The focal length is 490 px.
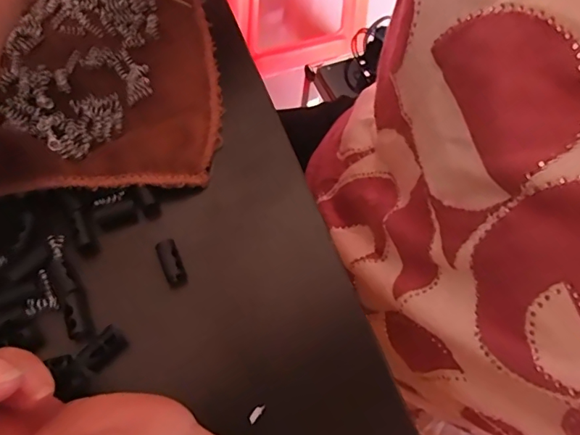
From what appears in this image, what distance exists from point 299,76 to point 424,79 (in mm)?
940

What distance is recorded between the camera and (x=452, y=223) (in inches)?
8.70

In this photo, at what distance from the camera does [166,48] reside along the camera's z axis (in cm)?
27.7

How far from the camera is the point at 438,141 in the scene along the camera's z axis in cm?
22.2

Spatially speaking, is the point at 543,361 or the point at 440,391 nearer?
the point at 543,361

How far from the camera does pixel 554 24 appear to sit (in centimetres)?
17.2

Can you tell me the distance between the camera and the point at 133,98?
10.13 inches

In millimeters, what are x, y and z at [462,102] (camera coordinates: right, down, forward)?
(70, -46, 201)

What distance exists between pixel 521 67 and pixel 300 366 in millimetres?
280

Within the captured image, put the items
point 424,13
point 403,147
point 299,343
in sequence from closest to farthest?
point 424,13, point 403,147, point 299,343

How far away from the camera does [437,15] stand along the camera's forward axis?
0.211m

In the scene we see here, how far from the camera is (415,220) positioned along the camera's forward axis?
0.255 m

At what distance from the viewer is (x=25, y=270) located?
0.699 ft

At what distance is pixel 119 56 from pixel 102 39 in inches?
0.72

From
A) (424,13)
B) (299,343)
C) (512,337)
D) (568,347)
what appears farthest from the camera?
(299,343)

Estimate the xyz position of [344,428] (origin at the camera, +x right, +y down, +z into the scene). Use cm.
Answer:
(3.9, 15.5, 36.2)

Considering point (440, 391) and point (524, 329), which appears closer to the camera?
point (524, 329)

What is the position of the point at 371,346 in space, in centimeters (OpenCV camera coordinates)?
(6.5, 10.3, 39.7)

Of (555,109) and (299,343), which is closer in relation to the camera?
(555,109)

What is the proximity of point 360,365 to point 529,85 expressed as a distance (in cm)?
26.9

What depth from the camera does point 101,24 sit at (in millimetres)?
280

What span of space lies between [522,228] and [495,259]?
0.019 metres

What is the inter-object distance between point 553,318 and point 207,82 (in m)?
0.200
